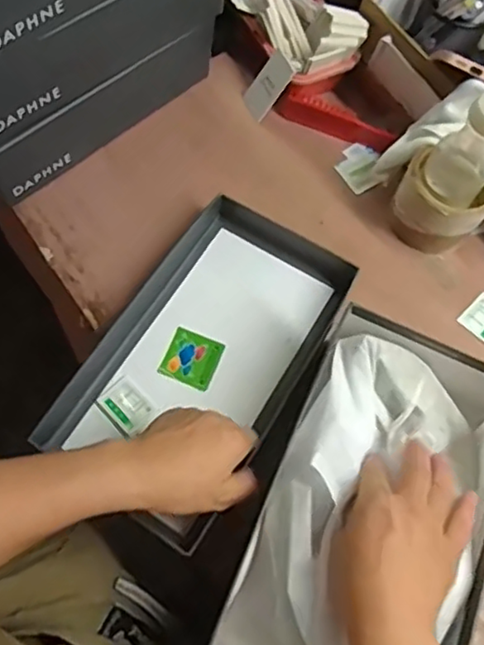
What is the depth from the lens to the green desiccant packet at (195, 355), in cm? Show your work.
Edge pixels: (167, 349), (216, 370)
True span across the view ≈ 5.1 cm
Span in pixels = √((216 - 167)² + (370 - 349)²) = 53 px
Focal length ≈ 630 px
Depth = focal length · true span / span in pixels = 630 · 5.1 / 53 = 60.6 cm
